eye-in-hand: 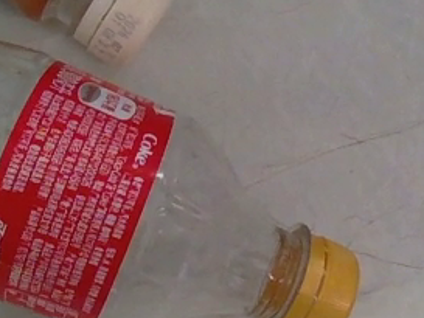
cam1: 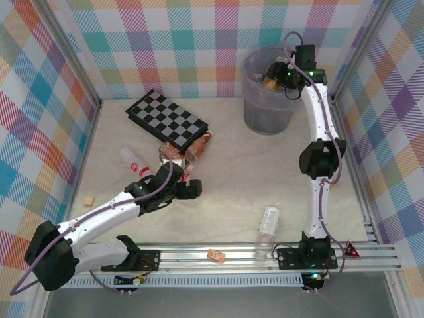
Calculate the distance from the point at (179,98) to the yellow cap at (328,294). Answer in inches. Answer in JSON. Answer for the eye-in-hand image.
{"result_in": 3}
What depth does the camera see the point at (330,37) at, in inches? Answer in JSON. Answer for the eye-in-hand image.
{"result_in": 9}
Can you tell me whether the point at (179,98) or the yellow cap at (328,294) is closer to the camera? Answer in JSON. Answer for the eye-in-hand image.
{"result": "yellow cap at (328,294)"}
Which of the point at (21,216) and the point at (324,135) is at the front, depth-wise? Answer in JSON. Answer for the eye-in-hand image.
{"result": "point at (21,216)"}
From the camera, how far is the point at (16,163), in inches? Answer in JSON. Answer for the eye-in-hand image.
{"result_in": 5}
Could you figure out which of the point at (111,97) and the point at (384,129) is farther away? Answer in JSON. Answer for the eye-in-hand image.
{"result": "point at (384,129)"}
